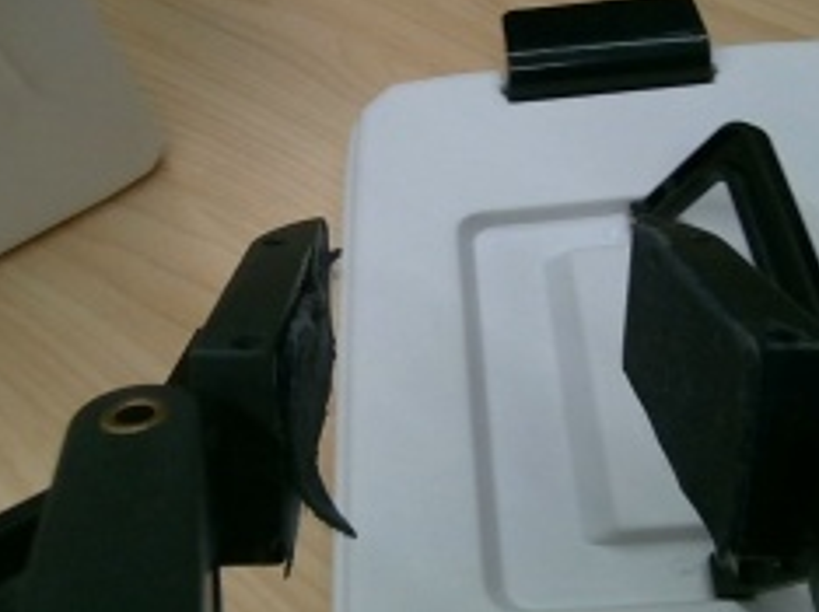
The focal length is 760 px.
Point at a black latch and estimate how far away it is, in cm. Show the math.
Position in the image: (603, 47)
Endpoints: (508, 56), (707, 36)
Span in pixels = sqrt((707 - 508)^2 + (56 - 36)^2) = 200 px
Actual span ≈ 6.3 cm
Depth = focal length * actual span / span in pixels = 760 * 6.3 / 200 = 23.9 cm
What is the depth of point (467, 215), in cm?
23.0
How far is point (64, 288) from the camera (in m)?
0.266
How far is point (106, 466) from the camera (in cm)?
6.1
